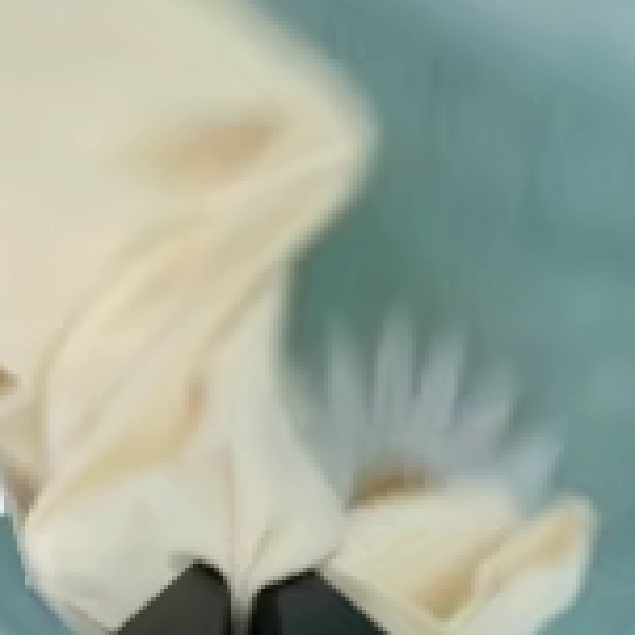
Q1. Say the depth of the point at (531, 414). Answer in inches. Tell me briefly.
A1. Depth: 12.3 inches.

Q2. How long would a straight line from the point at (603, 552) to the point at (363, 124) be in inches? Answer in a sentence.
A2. I'd say 6.2 inches.

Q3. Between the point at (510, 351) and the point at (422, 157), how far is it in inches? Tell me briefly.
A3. Just about 2.6 inches.

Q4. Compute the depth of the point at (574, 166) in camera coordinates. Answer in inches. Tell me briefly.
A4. About 11.3 inches.

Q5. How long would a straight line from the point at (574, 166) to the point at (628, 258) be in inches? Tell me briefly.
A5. Around 1.2 inches.

